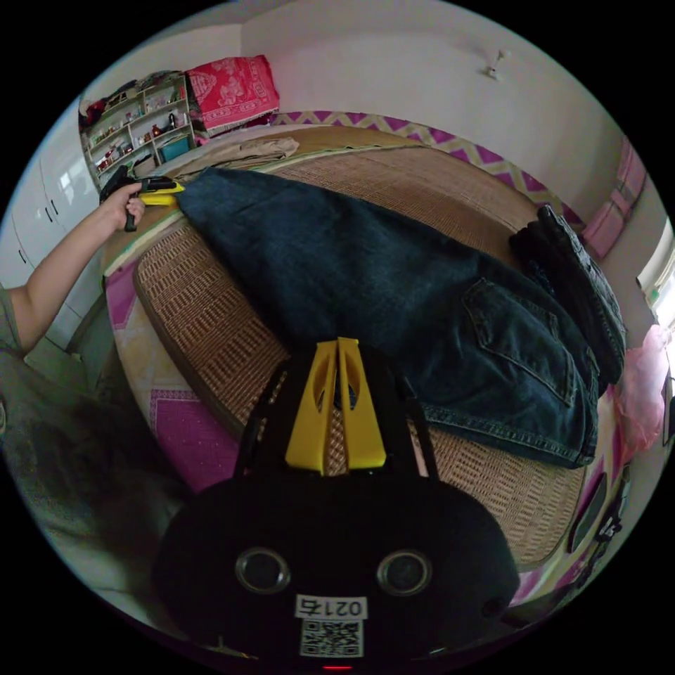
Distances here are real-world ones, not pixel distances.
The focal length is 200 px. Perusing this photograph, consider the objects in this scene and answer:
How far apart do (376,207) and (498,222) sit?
15.94 inches

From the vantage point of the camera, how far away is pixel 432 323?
21.1 centimetres

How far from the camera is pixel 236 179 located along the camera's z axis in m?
0.394

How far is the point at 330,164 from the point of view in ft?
1.558

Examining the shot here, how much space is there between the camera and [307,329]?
205mm

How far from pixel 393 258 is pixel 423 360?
16.1 centimetres

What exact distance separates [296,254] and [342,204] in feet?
0.576

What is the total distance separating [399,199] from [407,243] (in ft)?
0.646

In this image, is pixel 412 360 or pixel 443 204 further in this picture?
pixel 443 204

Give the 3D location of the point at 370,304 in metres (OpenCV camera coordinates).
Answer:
(0.033, -0.044, 0.220)

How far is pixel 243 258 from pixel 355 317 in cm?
18.7

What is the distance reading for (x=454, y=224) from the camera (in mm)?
352

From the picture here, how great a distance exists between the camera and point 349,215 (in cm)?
31.5

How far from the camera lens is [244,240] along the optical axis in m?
0.272

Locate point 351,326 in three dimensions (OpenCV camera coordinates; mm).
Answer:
(11, -18, 207)

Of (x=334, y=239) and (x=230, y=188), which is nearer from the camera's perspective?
(x=334, y=239)

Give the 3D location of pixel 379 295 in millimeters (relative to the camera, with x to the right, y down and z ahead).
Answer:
(46, -56, 228)

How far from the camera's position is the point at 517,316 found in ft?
0.723

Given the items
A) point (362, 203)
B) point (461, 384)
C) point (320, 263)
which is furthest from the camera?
point (362, 203)

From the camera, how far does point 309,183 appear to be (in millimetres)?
395

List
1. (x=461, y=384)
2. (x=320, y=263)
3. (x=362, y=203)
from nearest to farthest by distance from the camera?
(x=461, y=384), (x=320, y=263), (x=362, y=203)

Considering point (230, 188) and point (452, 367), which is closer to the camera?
point (452, 367)

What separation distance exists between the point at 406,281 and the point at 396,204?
0.824 feet
